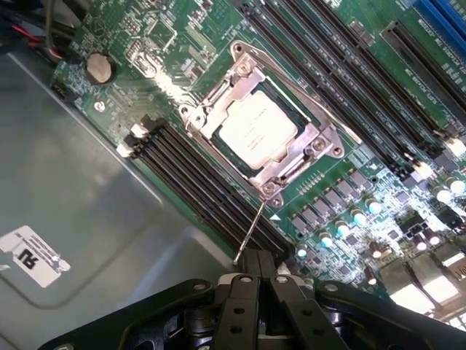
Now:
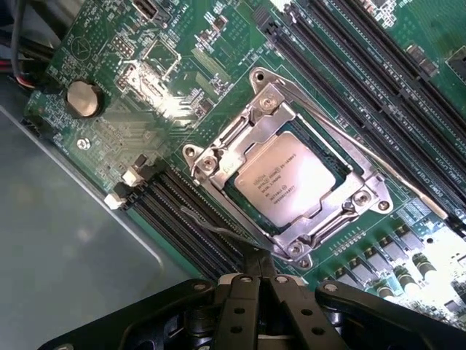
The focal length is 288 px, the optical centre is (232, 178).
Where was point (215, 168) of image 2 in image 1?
[204, 123]
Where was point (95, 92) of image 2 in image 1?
[109, 63]
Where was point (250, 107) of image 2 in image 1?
[230, 72]
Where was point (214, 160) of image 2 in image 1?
[203, 116]
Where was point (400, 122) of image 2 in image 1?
[347, 83]
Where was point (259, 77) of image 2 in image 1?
[238, 48]
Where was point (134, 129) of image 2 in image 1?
[140, 92]
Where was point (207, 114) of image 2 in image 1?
[197, 79]
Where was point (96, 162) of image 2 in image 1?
[109, 122]
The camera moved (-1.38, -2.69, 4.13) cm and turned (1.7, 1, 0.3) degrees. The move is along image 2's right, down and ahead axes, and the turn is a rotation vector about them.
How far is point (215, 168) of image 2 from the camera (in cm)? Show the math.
Match in image 1: (204, 123)
Lens distortion: small
Corrected for the turn = (204, 123) rotated by (-1.7, -1, -0.3) degrees = (199, 132)
Shift in y = 132 - 168 = -36 px
Pixels from centre = 132 - 178 = -46 px
Depth = (focal length * move down - pixels from centre * move ahead) / shift = (288 * (-2.69) - (-46) * 4.13) / (-36) = (-774.72 - (-189.98)) / (-36) = -584.74 / (-36) = 16.2 cm
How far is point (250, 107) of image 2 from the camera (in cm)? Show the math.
Match in image 1: (230, 72)
Lens distortion: small
Corrected for the turn = (230, 72) rotated by (-1.7, -1, -0.3) degrees = (224, 82)
Shift in x = 224 - 250 = -26 px
Pixels from centre = 224 - 232 = -8 px
Depth = (focal length * move right - pixels from centre * move ahead) / shift = (288 * (-1.38) - (-8) * 4.13) / (-26) = (-397.44 - (-33.04)) / (-26) = -364.4 / (-26) = 14.0 cm
